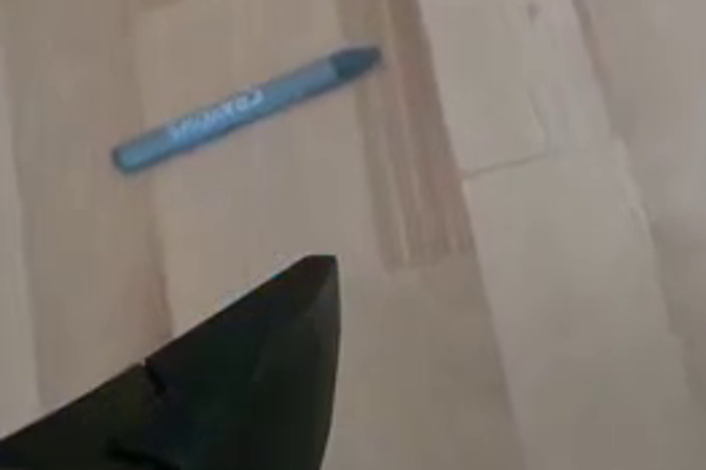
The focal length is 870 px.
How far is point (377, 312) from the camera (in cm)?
24.4
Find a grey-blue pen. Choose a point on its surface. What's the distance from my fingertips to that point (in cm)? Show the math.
Where the fingertips would meet: at (530, 287), depth: about 10.9 cm
Grey-blue pen: at (189, 132), depth: about 26.2 cm
Ahead = object depth - fingertip depth = 26.2 - 10.9 = 15.3 cm
Right of the fingertips: about -8.8 cm
Down from the fingertips: about -2.0 cm
Total distance = sqrt(ahead^2 + right^2 + down^2) = sqrt(15.3^2 + (-8.8)^2 + (-2.0)^2) = 17.8 cm
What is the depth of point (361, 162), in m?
0.254
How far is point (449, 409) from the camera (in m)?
0.235
